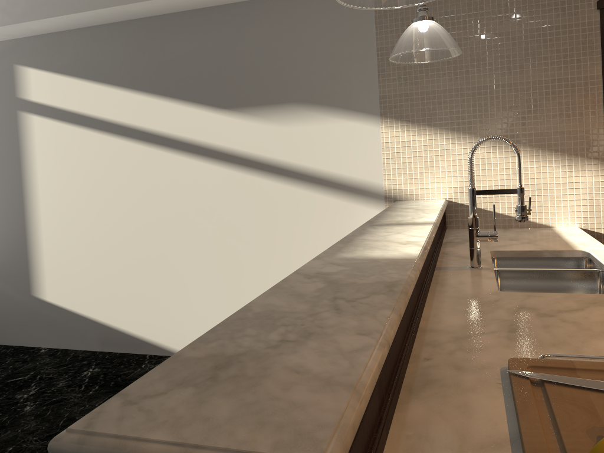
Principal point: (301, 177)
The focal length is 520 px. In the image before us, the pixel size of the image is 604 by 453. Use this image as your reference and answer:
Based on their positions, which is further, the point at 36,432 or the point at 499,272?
the point at 36,432

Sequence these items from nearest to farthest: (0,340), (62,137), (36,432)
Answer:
1. (36,432)
2. (62,137)
3. (0,340)

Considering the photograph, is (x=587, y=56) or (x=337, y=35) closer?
(x=587, y=56)

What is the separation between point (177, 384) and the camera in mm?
690

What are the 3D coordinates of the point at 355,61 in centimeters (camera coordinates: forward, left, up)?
(333, -34, 74)

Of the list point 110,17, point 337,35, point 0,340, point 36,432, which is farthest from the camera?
point 0,340

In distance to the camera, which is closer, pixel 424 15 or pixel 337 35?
pixel 424 15

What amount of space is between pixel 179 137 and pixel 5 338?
2347mm

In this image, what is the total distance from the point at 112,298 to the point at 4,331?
3.72 ft

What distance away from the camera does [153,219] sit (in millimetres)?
3839

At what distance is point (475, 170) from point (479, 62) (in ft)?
2.11

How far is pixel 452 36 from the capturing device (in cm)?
314

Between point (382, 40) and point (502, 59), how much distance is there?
2.38ft

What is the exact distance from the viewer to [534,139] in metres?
3.03

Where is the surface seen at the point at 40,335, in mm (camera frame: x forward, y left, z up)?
(4212, 2111, -1283)

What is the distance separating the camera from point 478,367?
113cm

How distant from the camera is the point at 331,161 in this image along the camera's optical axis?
11.2 feet

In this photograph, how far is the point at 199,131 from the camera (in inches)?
145

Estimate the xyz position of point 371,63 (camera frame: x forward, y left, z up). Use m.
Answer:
(3.30, -0.44, 0.72)

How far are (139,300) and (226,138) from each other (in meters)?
1.41

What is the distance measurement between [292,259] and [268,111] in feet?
3.32

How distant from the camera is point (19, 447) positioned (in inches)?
105

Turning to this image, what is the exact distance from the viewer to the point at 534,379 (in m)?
1.03
